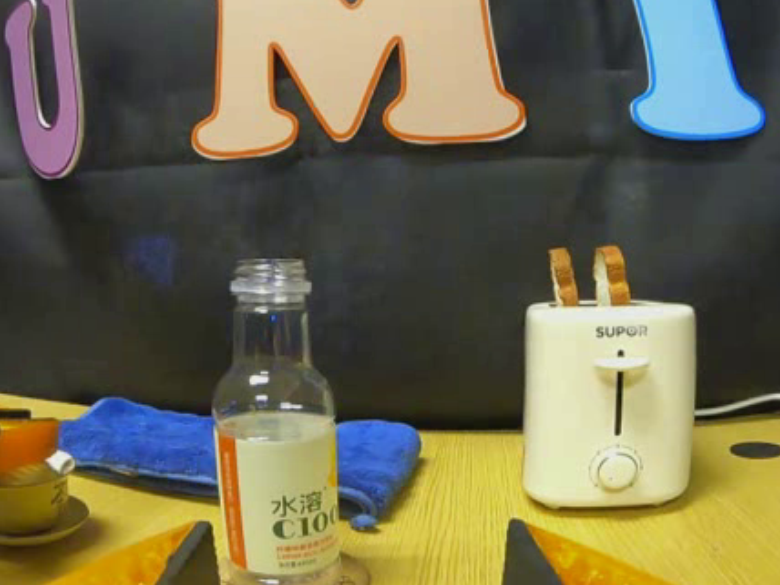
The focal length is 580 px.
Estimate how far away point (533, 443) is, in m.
0.425
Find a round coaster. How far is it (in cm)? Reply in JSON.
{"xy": [350, 584], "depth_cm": 30.8}
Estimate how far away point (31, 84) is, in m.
0.661
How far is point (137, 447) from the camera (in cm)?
45.6
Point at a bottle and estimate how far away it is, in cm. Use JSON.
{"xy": [270, 401], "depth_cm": 28.1}
